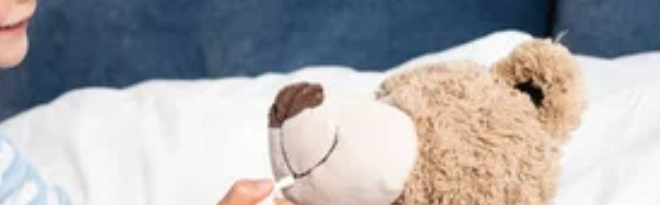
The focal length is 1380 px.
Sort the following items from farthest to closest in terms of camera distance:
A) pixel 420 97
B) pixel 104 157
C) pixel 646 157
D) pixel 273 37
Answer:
pixel 273 37
pixel 104 157
pixel 646 157
pixel 420 97

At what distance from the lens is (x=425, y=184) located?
3.03ft

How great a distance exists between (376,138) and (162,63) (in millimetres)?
926

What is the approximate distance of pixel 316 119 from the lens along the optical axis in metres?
0.91

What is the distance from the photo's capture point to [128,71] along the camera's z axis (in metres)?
1.81

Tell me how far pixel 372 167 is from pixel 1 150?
1.37 feet

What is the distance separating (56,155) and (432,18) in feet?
1.57

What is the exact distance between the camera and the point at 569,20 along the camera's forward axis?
161 centimetres

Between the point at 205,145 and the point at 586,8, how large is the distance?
0.47 metres

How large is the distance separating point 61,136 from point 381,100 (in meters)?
0.62

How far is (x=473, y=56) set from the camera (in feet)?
4.57

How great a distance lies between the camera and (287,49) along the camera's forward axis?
1.71m

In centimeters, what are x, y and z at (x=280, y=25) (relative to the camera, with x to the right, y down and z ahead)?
(-6, -10, 171)

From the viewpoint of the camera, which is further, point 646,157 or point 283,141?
point 646,157

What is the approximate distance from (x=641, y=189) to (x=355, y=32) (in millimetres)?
578

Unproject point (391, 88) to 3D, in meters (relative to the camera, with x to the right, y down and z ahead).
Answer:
(0.04, -0.01, 0.99)

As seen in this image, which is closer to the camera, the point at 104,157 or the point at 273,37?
the point at 104,157

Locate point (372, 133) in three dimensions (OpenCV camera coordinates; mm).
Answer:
(27, 20, 902)

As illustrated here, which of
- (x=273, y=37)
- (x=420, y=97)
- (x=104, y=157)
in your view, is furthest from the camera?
(x=273, y=37)

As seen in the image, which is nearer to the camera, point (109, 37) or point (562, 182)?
point (562, 182)

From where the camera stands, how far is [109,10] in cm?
181

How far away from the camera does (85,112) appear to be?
5.05ft

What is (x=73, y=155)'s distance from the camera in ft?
4.84
